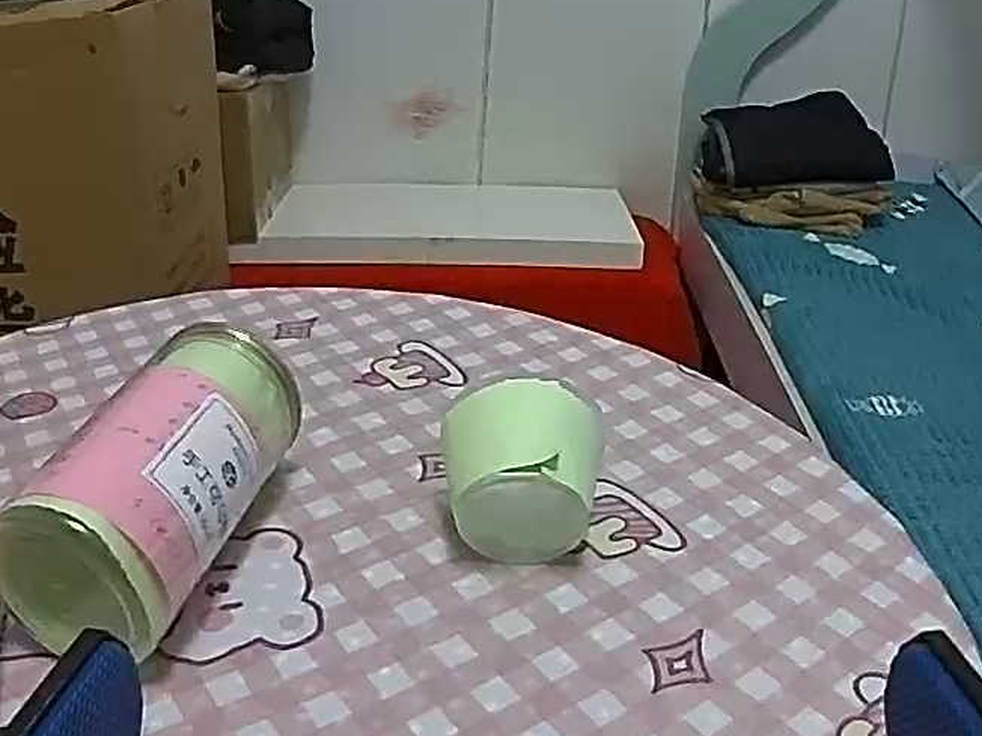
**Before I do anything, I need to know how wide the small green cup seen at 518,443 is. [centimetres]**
Around 5.4 centimetres.

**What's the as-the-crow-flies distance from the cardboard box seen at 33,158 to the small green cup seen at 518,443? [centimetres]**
Around 90.9 centimetres.

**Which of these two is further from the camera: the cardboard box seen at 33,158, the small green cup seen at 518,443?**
The cardboard box.

